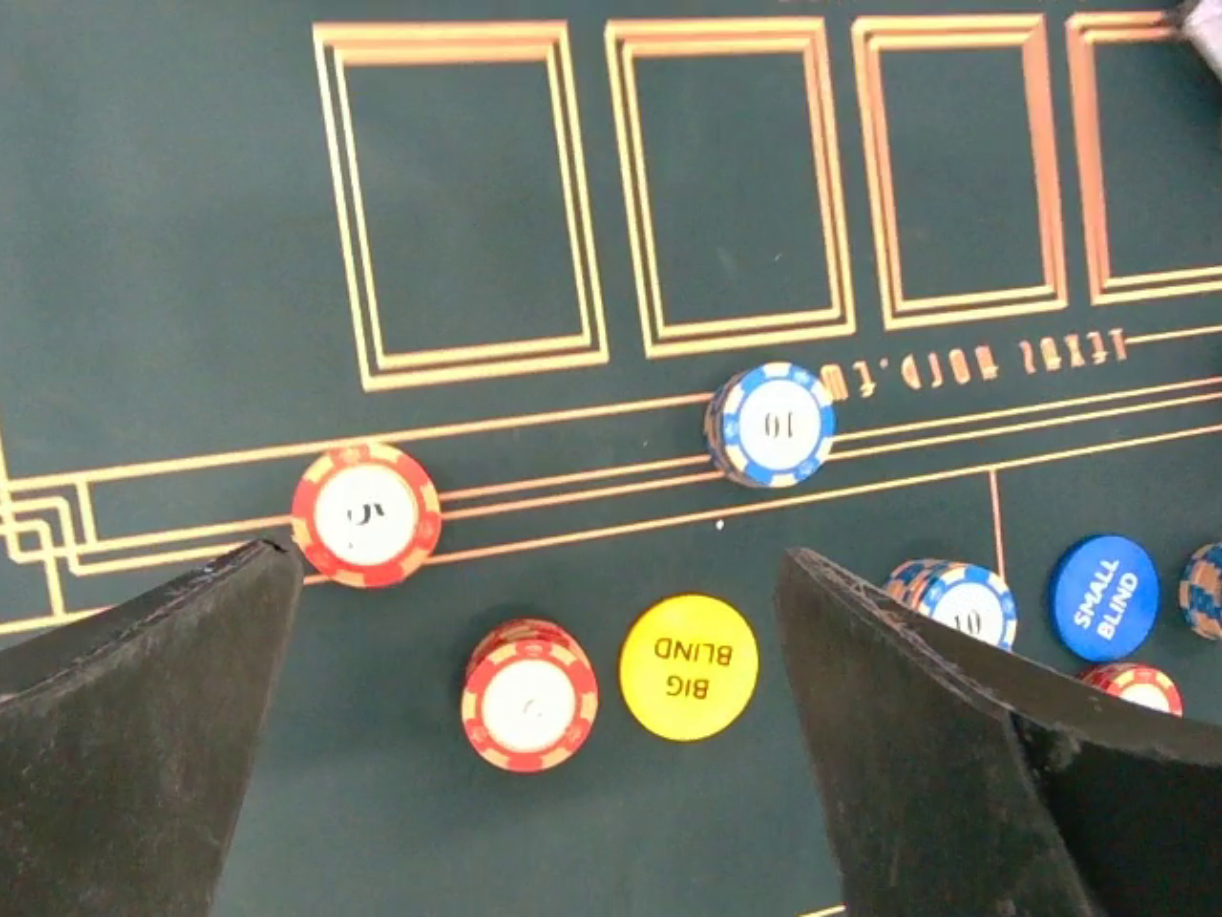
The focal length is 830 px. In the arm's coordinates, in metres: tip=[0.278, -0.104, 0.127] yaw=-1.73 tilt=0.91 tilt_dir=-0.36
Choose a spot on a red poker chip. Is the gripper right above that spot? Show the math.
Red poker chip: at (365, 507)
Spot straight below the gripper: (457, 520)
Gap right in the picture ≈ -0.028 m
Gap up in the picture ≈ 0.006 m
Picture right, in the arm's axes = (cos(yaw), sin(yaw)) = (cos(-1.73), sin(-1.73)) = (-0.159, -0.987)
Picture up, in the arm's axes = (-sin(yaw), cos(yaw)) = (0.987, -0.159)
Move = gap right × picture right + gap up × picture up = -0.028 × (-0.159, -0.987) + 0.006 × (0.987, -0.159) = (0.010, 0.027) m
Target = tip + move = (0.278, -0.104) + (0.010, 0.027) = (0.288, -0.077) m
Length of the move = √(0.010² + 0.027²) = 0.029 m
Lined up (within 0.02 m)? 0.029 ≥ 0.02, so no
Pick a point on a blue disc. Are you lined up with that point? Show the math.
Blue disc: at (1102, 587)
Spot straight below the gripper: (457, 520)
Gap right in the picture ≈ 0.246 m
Gap up in the picture ≈ -0.027 m
Picture right, in the arm's axes = (cos(yaw), sin(yaw)) = (cos(-1.73), sin(-1.73)) = (-0.159, -0.987)
Picture up, in the arm's axes = (-sin(yaw), cos(yaw)) = (0.987, -0.159)
Move = gap right × picture right + gap up × picture up = 0.246 × (-0.159, -0.987) + (-0.027) × (0.987, -0.159) = (-0.066, -0.239) m
Target = tip + move = (0.278, -0.104) + (-0.066, -0.239) = (0.212, -0.343) m
Length of the move = √((-0.066)² + (-0.239)²) = 0.248 m
Lined up (within 0.02 m)? 0.248 ≥ 0.02, so no
